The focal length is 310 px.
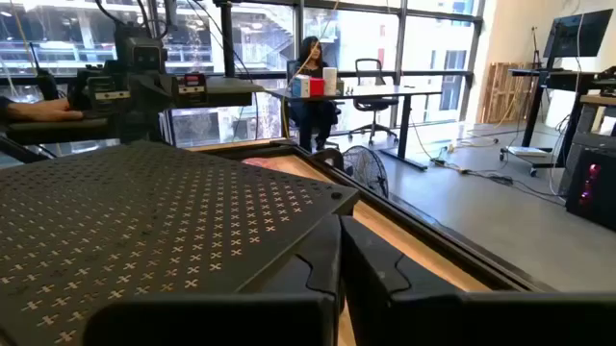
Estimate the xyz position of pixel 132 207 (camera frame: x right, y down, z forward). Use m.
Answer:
(-0.135, 0.024, 0.232)

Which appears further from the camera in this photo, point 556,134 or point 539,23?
point 539,23

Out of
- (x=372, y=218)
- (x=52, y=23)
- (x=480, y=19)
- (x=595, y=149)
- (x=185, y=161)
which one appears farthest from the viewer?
(x=480, y=19)

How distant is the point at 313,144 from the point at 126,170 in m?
3.086

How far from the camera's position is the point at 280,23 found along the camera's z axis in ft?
11.408

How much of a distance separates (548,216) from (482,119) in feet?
10.103

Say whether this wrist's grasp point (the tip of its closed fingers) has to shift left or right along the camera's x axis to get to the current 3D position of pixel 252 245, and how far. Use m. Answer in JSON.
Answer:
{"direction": "left", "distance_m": 0.047}

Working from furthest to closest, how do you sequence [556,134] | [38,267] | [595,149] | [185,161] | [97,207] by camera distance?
[556,134]
[595,149]
[185,161]
[97,207]
[38,267]

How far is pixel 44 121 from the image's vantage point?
0.874m

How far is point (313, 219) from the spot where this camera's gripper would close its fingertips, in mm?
108

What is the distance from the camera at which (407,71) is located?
170.65 inches

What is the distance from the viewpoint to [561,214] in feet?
7.746

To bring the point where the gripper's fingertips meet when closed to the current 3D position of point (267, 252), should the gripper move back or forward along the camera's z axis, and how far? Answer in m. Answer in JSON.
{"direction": "forward", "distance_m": 0.072}

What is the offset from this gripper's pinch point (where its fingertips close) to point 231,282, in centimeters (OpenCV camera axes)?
(-5.2, 3.5, 4.8)

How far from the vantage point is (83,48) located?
276.7 centimetres

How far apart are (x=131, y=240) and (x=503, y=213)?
106.45 inches

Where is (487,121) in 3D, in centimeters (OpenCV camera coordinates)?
(281.7, -87.3, 505.0)

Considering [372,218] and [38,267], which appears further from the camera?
[372,218]

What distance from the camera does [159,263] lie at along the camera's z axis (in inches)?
6.73

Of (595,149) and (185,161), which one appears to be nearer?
(185,161)

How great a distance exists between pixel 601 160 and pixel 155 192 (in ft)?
9.556

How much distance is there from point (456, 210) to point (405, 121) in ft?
4.512

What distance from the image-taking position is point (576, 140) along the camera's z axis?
8.446 feet

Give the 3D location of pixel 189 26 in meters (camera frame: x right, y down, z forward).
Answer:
(-1.226, -1.471, 3.071)

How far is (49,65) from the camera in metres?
2.704

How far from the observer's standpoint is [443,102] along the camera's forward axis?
4.848 metres

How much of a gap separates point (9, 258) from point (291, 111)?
2915 mm
